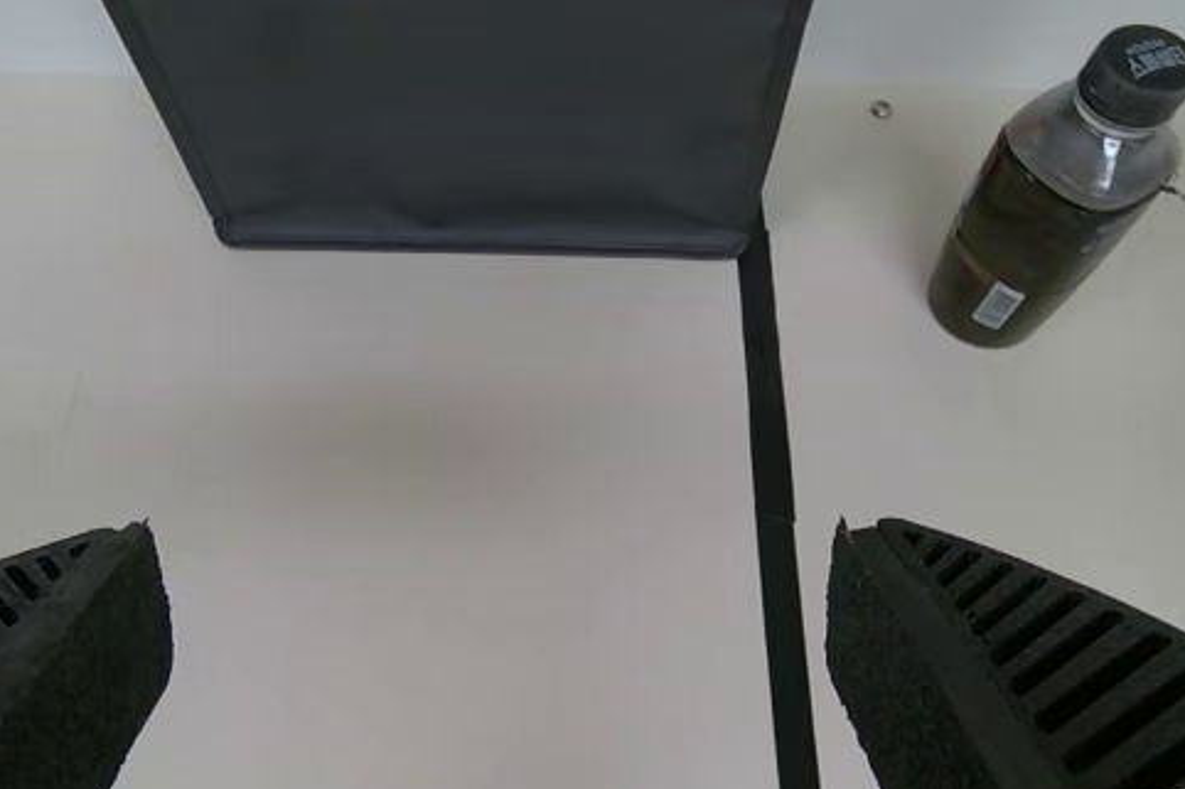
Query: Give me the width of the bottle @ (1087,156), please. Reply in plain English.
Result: The estimated width of the bottle @ (1087,156) is 7.1cm.
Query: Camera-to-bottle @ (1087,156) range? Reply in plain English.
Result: From the lens, the bottle @ (1087,156) is about 40.0cm away.
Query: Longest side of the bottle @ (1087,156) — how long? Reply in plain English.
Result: Measured along its longest side, the bottle @ (1087,156) is about 16.4cm.
